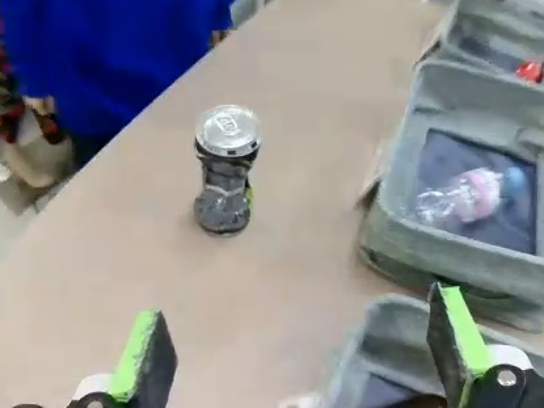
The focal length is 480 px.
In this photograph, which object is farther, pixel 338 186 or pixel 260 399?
pixel 338 186

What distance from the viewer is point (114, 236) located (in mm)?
462

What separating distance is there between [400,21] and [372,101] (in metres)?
0.28

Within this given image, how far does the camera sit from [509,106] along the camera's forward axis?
56.9cm

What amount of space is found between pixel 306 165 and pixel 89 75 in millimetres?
472

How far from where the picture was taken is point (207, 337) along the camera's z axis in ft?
1.33

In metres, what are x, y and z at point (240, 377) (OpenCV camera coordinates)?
(-0.027, 0.147, 0.385)

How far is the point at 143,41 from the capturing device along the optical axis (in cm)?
76.7

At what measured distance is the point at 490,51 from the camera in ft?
2.59

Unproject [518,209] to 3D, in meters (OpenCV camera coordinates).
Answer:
(0.302, 0.009, 0.530)

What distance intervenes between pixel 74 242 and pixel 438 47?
0.58 metres

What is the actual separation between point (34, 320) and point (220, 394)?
0.18 m

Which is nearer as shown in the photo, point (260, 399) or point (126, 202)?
point (260, 399)

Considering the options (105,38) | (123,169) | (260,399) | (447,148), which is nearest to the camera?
(260,399)

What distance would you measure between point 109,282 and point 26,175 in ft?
4.45

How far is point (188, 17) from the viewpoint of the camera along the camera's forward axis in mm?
777

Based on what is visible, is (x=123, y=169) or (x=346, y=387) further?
(x=123, y=169)

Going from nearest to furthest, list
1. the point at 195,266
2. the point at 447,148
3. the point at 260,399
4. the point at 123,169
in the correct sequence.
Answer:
the point at 260,399
the point at 195,266
the point at 123,169
the point at 447,148

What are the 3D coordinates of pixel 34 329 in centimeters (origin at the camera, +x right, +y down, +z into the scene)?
(-21.5, 11.6, 38.6)

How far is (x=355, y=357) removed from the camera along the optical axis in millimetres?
394

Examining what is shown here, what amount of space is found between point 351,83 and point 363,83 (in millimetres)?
20

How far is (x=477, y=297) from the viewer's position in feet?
1.39

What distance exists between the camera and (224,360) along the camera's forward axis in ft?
1.29
